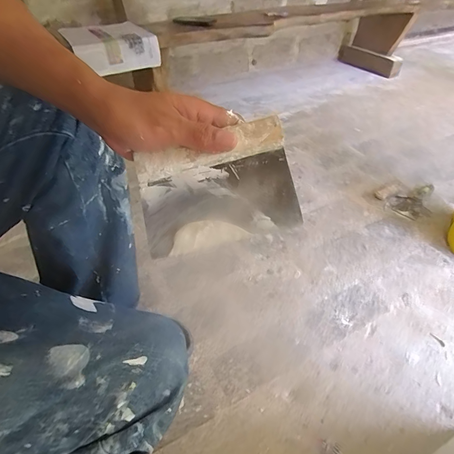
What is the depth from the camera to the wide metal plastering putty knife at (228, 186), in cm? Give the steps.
Opposite edges: (141, 206), (289, 169)
True size across the view ≈ 14.5 cm
Size in pixels = √((289 − 141)² + (206 − 169)²) = 153 px
Focal length ≈ 320 px
Depth = focal length × true size ÷ size in pixels = 320 × 14.5 ÷ 153 = 30.3 cm
